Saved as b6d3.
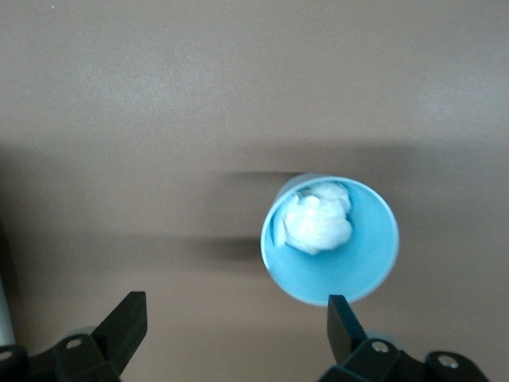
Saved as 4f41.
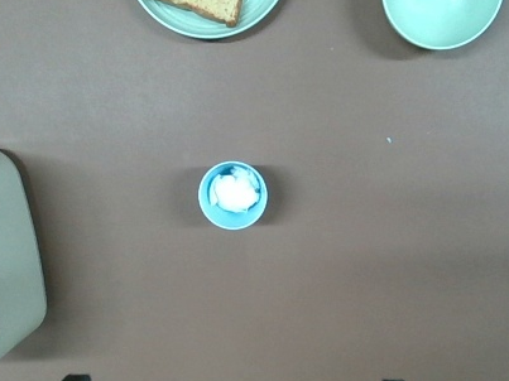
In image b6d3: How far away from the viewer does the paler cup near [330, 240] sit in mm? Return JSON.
{"value_mm": 221}
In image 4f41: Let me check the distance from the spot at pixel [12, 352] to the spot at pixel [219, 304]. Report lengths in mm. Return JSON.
{"value_mm": 299}
